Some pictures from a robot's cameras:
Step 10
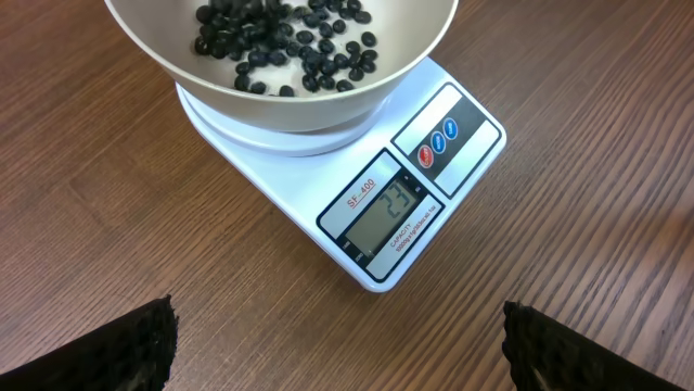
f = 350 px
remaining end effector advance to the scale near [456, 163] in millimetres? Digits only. 155
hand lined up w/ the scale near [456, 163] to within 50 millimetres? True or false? false
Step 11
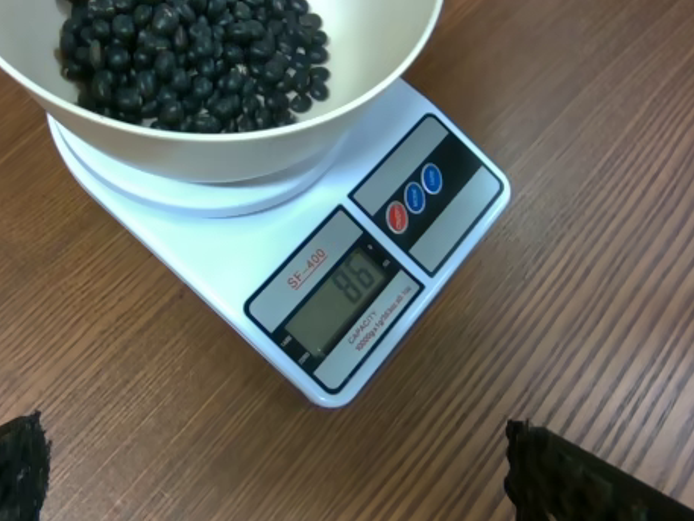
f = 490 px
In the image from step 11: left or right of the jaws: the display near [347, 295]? right
